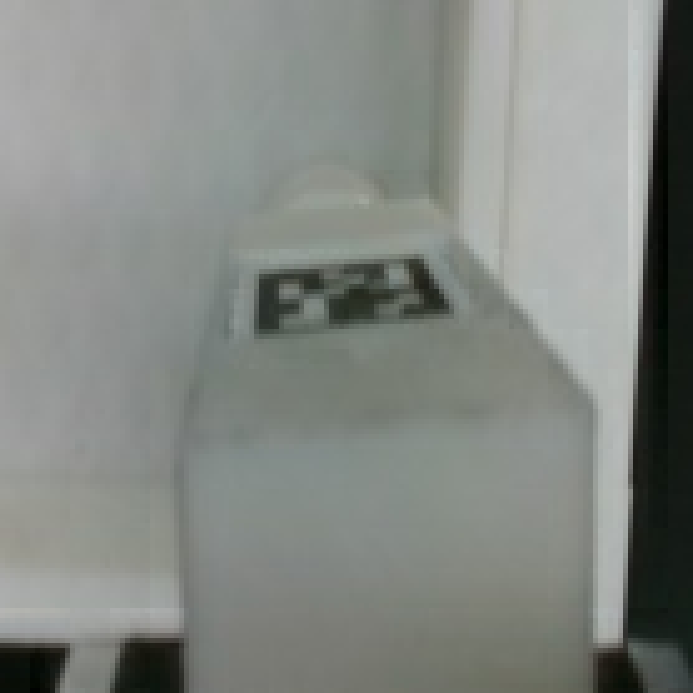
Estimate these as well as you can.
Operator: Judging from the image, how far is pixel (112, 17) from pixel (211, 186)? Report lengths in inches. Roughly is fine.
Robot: 1 inch.
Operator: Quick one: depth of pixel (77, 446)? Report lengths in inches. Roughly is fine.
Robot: 6 inches.
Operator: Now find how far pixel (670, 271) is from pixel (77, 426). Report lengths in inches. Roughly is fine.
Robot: 4 inches.
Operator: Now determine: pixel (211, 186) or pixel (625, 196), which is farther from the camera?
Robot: Pixel (211, 186).
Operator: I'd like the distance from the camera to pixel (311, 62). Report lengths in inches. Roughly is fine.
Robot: 6 inches.
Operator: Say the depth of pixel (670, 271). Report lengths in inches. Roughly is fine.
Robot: 6 inches.
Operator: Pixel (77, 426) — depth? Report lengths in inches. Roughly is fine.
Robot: 6 inches.
